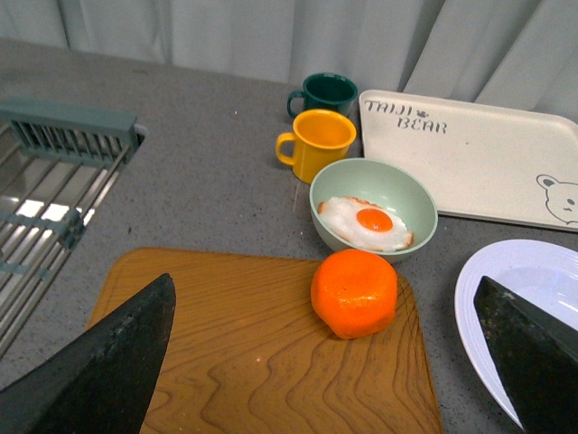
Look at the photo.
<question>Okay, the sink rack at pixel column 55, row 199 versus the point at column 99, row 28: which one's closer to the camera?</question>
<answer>sink rack at pixel column 55, row 199</answer>
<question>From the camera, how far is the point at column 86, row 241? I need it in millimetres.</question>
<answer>377</answer>
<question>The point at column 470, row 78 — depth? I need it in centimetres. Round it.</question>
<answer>59</answer>
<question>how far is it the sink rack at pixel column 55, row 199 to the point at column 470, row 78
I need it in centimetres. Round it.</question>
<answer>66</answer>
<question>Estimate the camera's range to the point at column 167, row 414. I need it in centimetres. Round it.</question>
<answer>27</answer>
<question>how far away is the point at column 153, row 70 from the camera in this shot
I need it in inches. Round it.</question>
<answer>25</answer>
